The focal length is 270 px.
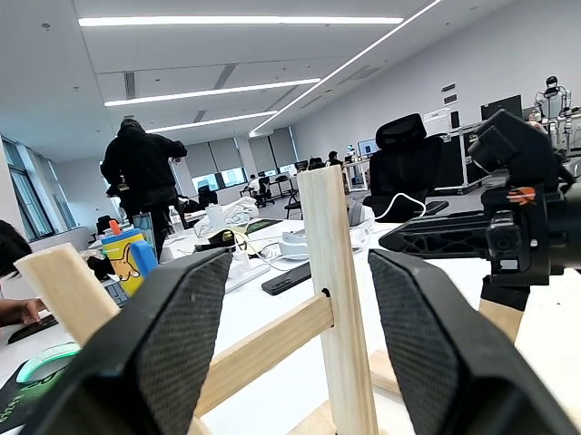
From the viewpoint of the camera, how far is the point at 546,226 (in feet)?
0.537

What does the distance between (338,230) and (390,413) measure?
193mm

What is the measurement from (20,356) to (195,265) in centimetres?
87.7

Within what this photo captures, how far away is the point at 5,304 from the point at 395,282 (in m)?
1.295

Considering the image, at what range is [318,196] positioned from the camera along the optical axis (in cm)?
20.2

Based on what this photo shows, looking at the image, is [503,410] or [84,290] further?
[84,290]

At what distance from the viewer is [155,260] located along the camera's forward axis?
658 millimetres

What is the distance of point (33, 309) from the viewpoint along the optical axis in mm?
868

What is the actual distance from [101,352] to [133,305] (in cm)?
1.2

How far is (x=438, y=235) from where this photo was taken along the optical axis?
0.207 meters

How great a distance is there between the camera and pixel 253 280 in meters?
0.714

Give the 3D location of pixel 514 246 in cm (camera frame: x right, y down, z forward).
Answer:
(12.9, 0.5, 16.3)

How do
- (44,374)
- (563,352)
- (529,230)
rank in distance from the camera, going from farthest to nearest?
(44,374) > (563,352) > (529,230)

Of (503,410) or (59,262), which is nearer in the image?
(503,410)

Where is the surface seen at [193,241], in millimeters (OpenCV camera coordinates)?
(-505, 17, 1352)

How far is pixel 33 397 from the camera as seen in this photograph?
0.454 meters

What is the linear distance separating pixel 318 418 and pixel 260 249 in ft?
2.412

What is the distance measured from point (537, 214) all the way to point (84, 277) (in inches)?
9.68

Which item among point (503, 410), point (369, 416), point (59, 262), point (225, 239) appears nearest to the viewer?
point (503, 410)

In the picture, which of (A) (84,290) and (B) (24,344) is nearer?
(A) (84,290)

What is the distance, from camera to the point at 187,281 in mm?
69

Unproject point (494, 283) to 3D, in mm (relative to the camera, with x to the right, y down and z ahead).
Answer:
(135, 31, 188)

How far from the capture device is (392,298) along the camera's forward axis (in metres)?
0.080
